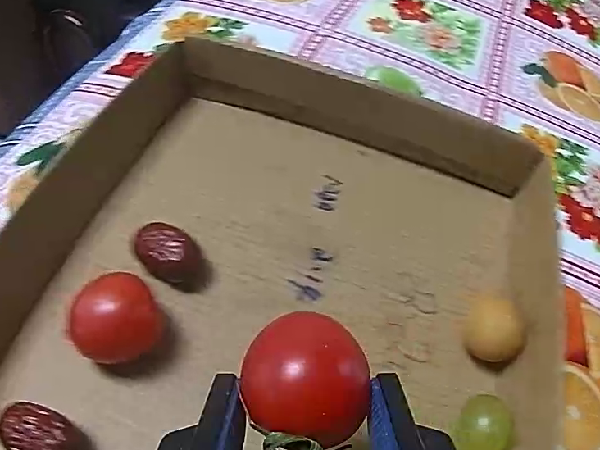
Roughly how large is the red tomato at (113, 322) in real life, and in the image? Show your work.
Real size ≈ 3.1 cm
Opposite edges: (91, 281), (134, 359)
Size in the image = √((134 − 91)² + (359 − 281)²) = 89 px
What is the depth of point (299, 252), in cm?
21.7
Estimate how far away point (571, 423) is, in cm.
18.8
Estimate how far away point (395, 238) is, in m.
0.23
